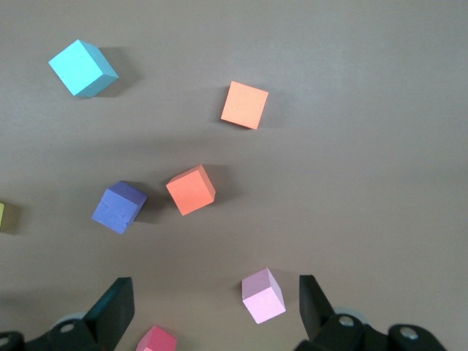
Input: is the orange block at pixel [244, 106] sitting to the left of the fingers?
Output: No
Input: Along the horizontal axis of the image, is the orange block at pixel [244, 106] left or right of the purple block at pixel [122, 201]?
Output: right
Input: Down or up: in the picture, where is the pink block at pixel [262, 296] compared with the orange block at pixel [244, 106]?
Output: down
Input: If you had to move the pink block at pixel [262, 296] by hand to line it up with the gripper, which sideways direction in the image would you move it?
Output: left
